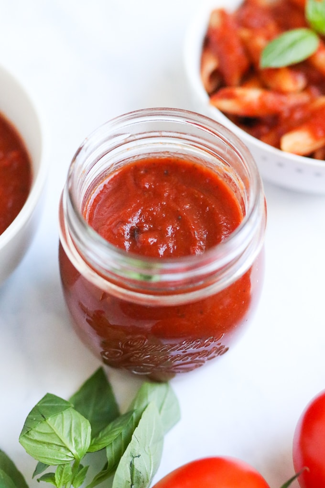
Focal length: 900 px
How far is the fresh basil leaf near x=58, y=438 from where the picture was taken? I'd say 30.8 cm.
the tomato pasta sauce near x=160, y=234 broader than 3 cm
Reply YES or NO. YES
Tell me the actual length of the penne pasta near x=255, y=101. That's around 4.2 cm.
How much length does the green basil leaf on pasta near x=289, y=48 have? around 2.7 cm
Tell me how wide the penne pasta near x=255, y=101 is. Maybe 1.2 cm.
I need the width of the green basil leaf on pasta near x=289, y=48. roughly 1.4 cm
